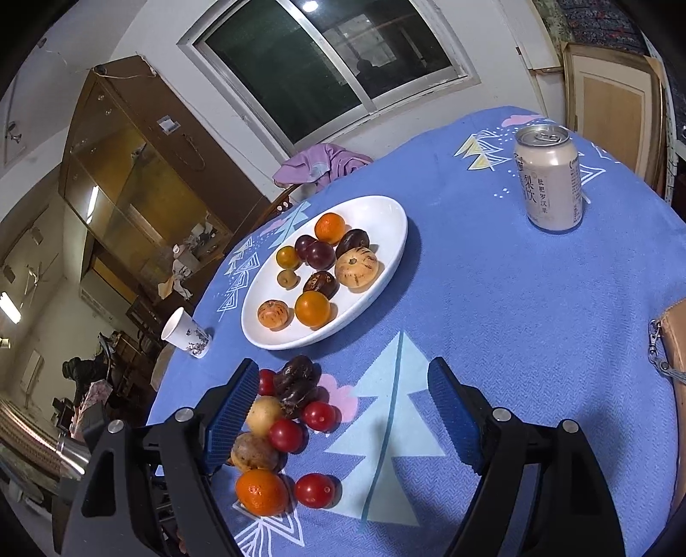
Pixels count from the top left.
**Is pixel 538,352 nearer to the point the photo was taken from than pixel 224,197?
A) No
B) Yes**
B

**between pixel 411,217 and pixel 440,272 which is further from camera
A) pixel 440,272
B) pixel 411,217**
B

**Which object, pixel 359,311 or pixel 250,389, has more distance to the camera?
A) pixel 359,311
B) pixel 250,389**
A

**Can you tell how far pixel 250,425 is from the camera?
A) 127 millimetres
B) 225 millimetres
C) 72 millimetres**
B

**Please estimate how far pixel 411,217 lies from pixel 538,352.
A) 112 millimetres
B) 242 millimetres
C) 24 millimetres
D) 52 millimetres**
B

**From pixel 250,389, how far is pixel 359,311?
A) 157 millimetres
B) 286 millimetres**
A

